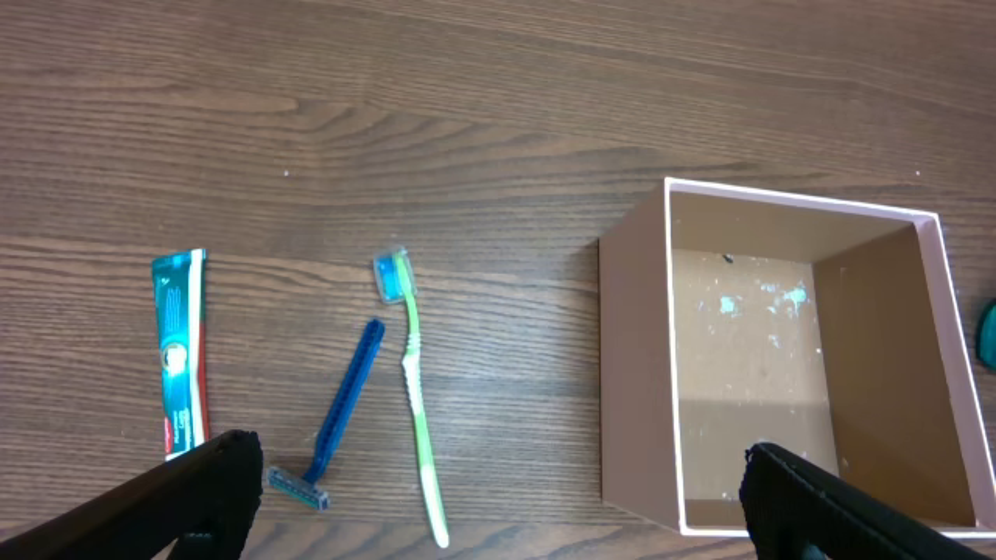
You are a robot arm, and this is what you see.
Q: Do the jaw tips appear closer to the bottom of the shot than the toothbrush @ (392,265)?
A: yes
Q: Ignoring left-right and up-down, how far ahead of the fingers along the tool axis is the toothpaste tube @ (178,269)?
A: 21.1 cm
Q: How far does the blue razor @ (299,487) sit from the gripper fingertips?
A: 24.4 cm
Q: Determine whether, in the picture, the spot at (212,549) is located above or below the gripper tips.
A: below
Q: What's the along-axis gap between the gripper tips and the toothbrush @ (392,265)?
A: 23.2 cm
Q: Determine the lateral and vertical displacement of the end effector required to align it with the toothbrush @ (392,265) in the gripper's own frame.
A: left 7.0 cm and down 6.4 cm
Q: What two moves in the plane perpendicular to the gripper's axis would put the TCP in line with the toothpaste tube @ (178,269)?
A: left 19.9 cm and down 5.8 cm
